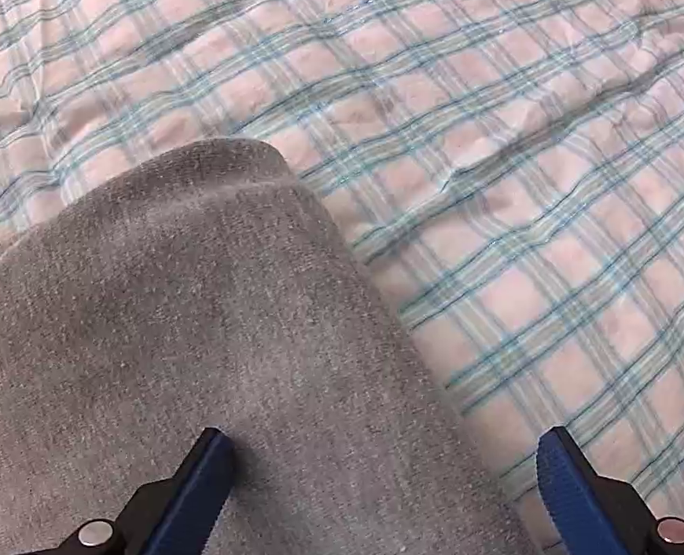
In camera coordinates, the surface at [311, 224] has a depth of 14.1 centimeters.
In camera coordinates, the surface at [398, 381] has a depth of 12.3 centimeters.
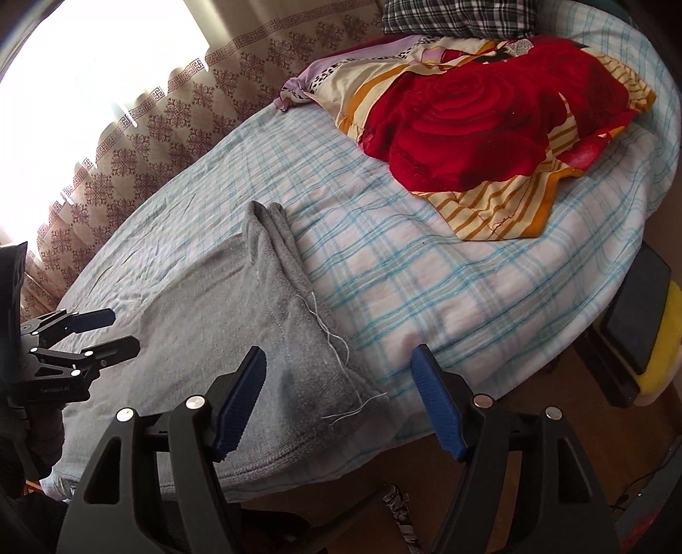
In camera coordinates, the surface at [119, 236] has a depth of 60.6 centimeters.
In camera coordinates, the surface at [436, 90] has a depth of 16.8 centimeters.
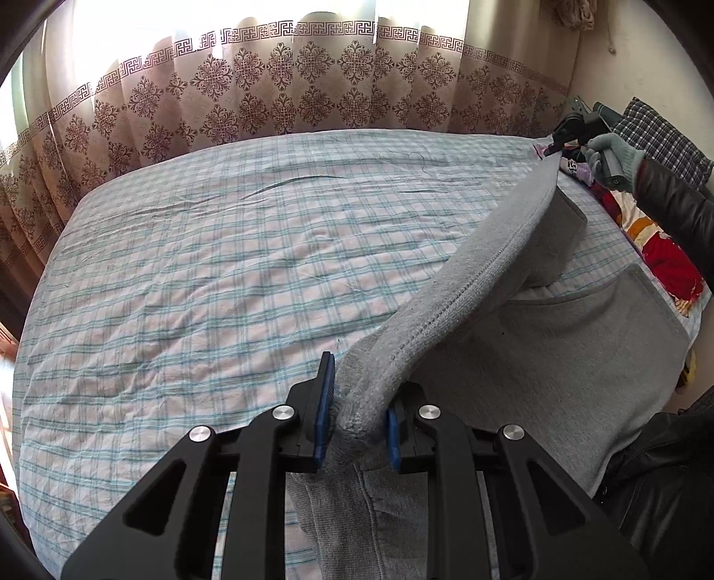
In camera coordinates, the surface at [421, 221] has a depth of 40.4 centimeters.
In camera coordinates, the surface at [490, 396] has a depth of 21.8 centimeters.
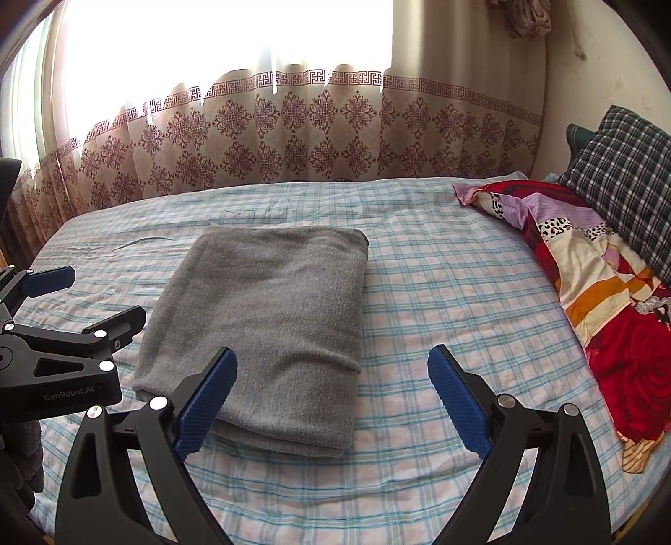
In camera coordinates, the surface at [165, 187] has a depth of 74.5 centimeters.
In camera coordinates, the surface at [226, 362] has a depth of 10.2 centimeters.
